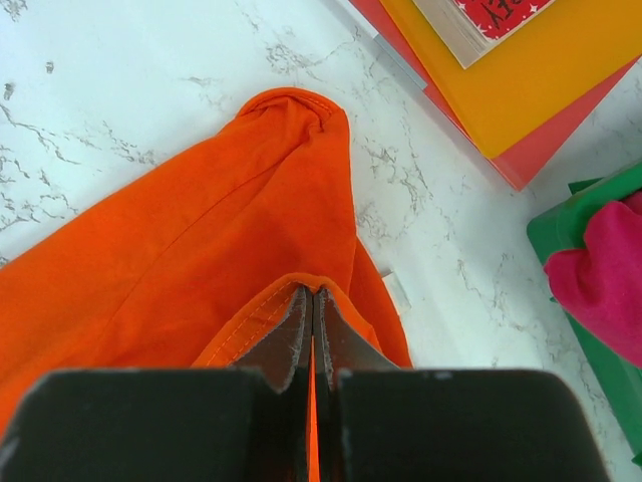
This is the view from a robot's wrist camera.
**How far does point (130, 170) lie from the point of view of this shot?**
23.1 cm.

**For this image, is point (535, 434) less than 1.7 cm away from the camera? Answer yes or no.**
No.

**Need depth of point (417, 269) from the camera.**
25.2 cm.

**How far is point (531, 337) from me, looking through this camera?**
26.1 cm.

